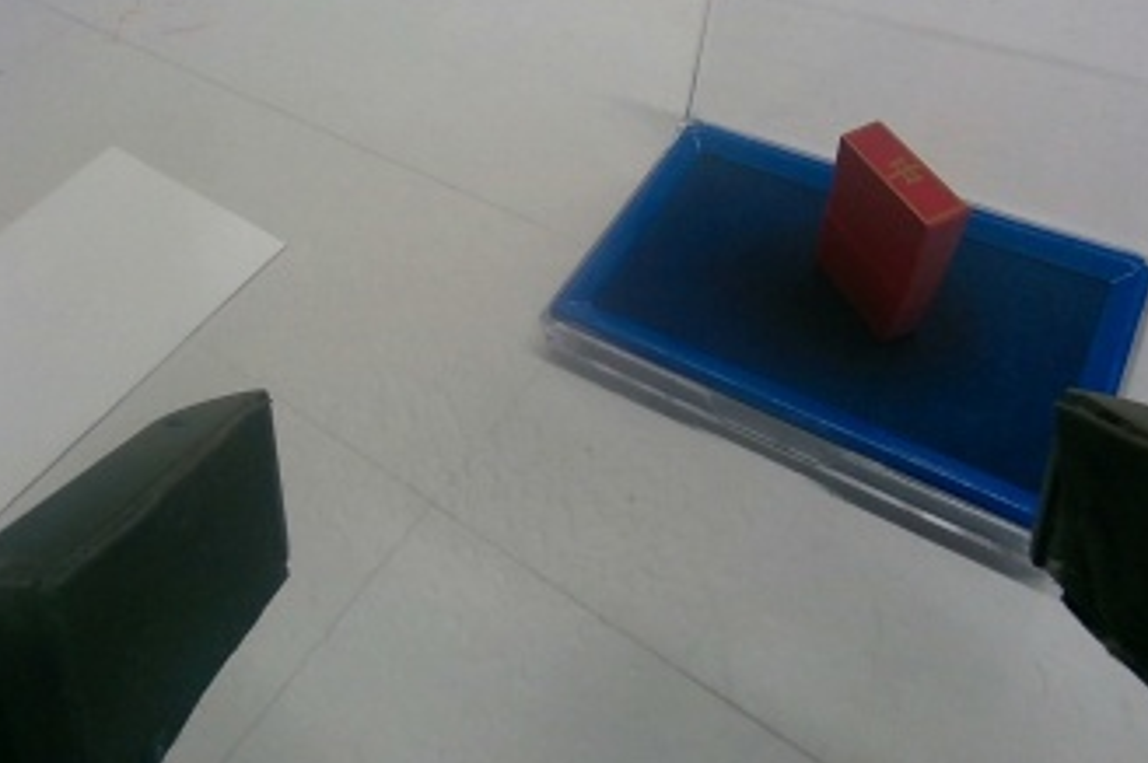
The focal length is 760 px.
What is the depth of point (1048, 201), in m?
0.227
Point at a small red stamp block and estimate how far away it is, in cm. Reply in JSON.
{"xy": [890, 225], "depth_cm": 17.0}
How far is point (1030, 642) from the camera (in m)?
0.164
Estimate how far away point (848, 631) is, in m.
0.170
